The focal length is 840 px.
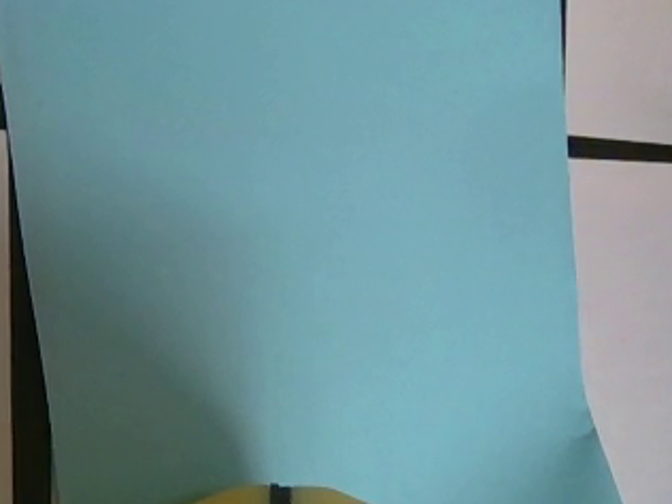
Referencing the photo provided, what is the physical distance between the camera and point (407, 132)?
0.117 metres

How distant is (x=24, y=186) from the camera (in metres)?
0.075

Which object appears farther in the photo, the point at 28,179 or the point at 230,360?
the point at 230,360

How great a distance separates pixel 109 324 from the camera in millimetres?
83

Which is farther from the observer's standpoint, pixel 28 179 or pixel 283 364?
pixel 283 364

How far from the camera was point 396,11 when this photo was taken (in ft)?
0.372

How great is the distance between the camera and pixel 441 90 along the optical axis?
12.2cm

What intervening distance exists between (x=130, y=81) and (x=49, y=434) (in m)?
0.035

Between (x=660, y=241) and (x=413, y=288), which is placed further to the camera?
(x=660, y=241)

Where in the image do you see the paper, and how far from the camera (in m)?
[292,135], 0.100 m

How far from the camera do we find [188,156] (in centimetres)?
8.9

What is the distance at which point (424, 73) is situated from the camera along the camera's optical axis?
119 mm

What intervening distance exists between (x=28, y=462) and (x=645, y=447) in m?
0.145

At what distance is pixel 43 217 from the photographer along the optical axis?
7.6 centimetres

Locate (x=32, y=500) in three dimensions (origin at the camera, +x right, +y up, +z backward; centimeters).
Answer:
(-2.8, -2.3, -7.7)

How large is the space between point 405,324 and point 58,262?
5.5 centimetres

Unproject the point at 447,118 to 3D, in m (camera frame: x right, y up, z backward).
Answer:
(0.016, 0.020, -0.124)
